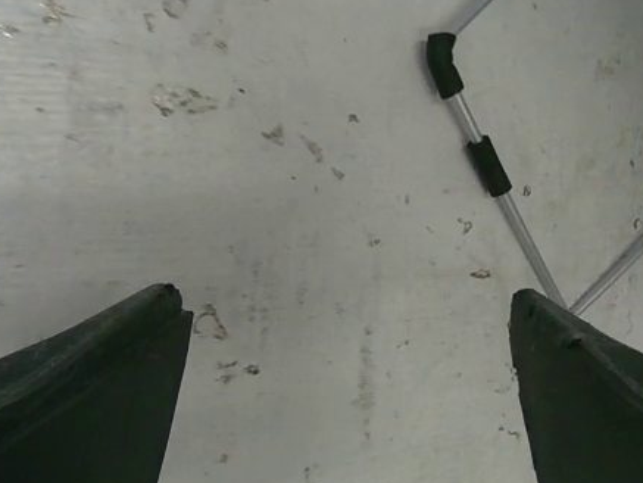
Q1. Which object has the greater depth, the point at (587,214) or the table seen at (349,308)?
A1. The point at (587,214)

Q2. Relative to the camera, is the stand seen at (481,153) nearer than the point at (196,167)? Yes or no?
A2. No

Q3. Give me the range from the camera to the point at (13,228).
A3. Approx. 206 millimetres

